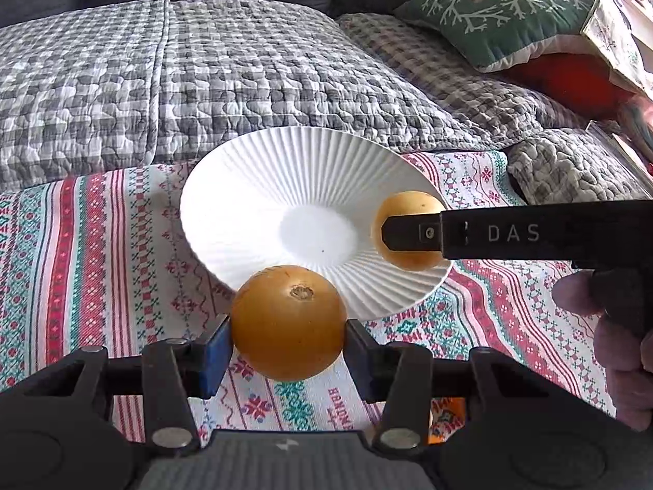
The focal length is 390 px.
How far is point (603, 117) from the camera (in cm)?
46.0
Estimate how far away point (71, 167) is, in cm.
31.4
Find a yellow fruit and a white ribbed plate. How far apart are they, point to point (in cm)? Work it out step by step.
Yellow fruit: at (288, 315), depth: about 13.4 cm
White ribbed plate: at (282, 196), depth: about 32.7 cm
Offset across the image: about 6.2 cm
Depth offset = 32.7 - 13.4 = 19.3 cm
Total distance = sqrt(offset across the image^2 + depth offset^2) = sqrt(6.2^2 + 19.3^2) = 20.3 cm
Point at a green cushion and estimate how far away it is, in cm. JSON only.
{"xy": [502, 20], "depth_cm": 44.1}
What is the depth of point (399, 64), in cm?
58.0
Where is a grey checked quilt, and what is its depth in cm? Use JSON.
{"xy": [144, 80], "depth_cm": 34.6}
